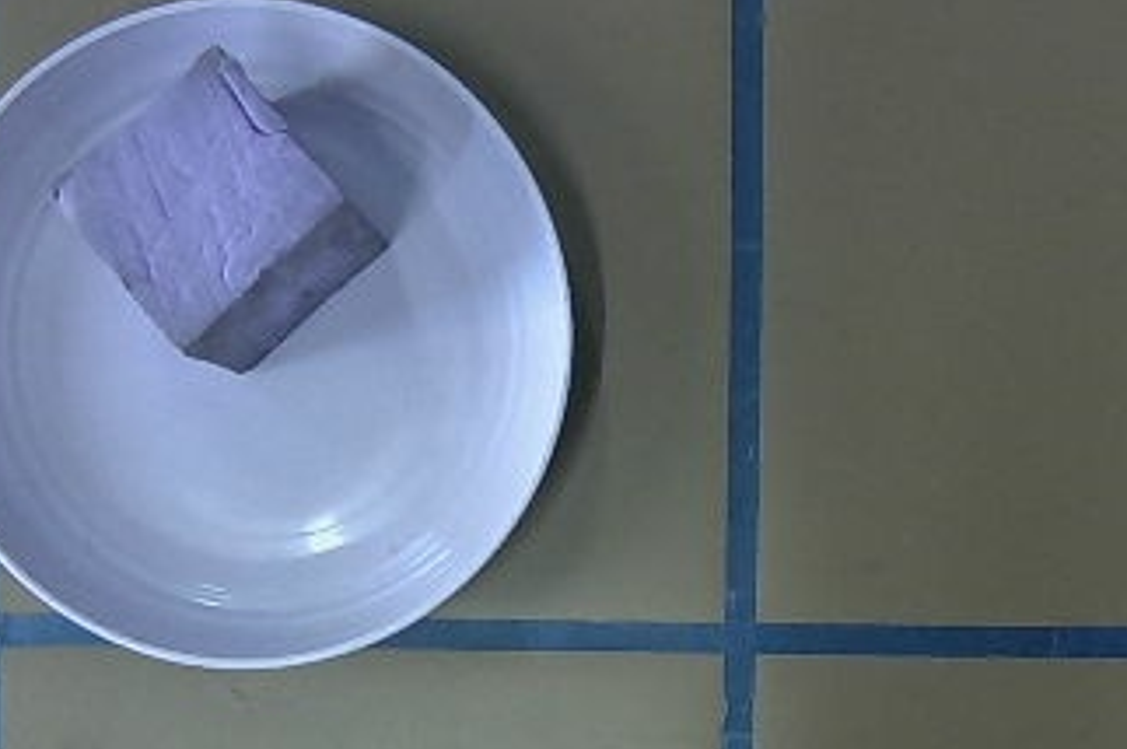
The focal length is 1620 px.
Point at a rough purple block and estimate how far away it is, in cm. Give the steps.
Location: (201, 204)
Endpoints: (133, 119), (304, 318)
Size in pixels = sqrt((304 - 133)^2 + (318 - 119)^2) = 262 px
True size: about 7.3 cm
Distance from the camera = focal length * true size / size in pixels = 1620 * 7.3 / 262 = 45.1 cm
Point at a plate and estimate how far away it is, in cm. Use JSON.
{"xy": [271, 519], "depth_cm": 50.7}
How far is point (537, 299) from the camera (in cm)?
48.9
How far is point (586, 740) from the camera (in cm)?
51.0
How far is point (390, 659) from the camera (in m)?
0.510
